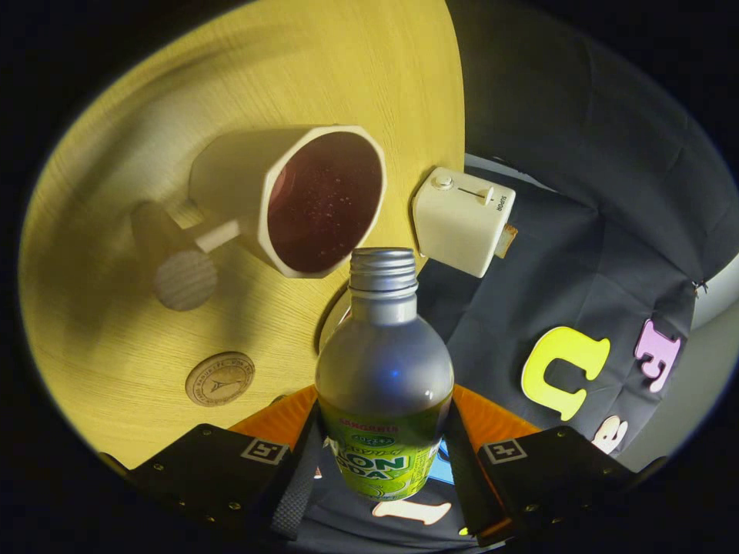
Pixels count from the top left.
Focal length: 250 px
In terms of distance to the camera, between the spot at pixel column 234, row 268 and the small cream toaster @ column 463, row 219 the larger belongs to the small cream toaster @ column 463, row 219.
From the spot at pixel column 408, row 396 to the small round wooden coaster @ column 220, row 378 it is 244 millimeters.
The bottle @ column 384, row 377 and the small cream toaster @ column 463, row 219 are 368 millimeters apart.
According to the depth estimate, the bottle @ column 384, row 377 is 88 millimeters from the camera.
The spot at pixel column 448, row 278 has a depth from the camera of 725 millimeters.
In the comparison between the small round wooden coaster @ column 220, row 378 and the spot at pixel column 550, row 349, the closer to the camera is the small round wooden coaster @ column 220, row 378.
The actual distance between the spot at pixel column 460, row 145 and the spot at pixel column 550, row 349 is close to 715 millimeters.
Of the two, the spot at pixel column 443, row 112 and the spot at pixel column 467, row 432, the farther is the spot at pixel column 443, row 112.
